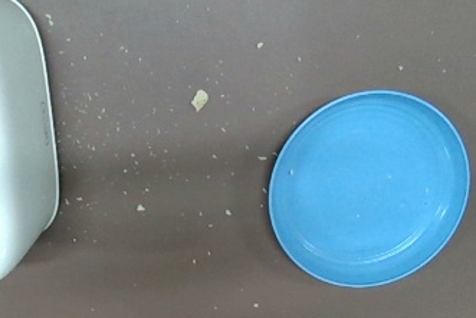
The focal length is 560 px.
<question>I need the width of the blue plate at [370, 184].
a. 19.8 centimetres
b. 12.3 centimetres</question>
<answer>a</answer>
